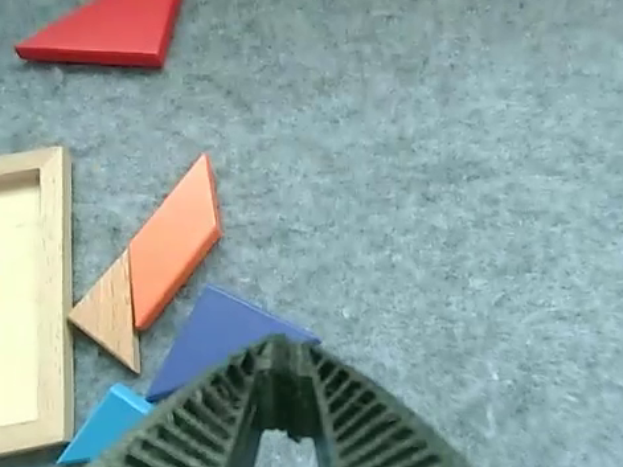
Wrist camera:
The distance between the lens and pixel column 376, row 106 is 26.5cm.
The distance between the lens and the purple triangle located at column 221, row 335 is 21.8cm.
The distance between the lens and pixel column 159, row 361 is 22.6cm.
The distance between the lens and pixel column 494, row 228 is 23.8cm.
